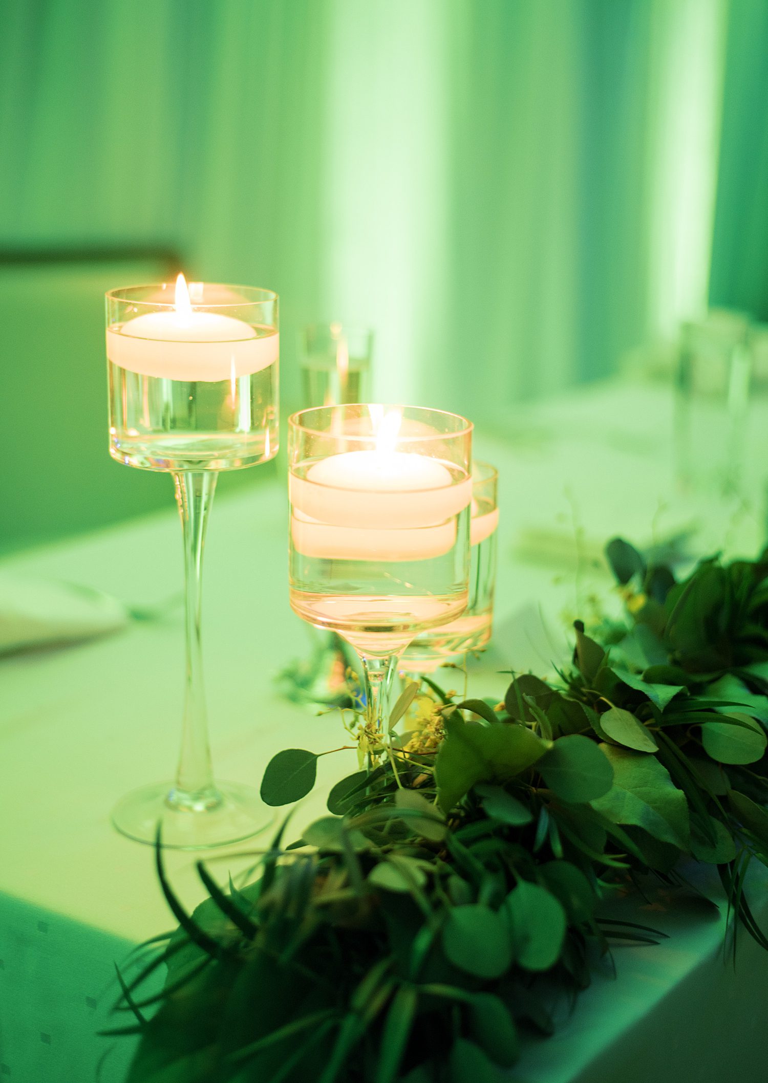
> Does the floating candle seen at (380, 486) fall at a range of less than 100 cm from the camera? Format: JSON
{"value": true}
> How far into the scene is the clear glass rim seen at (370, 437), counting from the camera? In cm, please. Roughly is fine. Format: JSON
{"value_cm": 82}
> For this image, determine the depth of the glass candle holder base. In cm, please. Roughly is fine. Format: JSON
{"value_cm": 94}
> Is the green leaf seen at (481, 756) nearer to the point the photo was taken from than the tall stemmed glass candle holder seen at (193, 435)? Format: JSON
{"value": true}
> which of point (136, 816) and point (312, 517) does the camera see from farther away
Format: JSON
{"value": "point (136, 816)"}
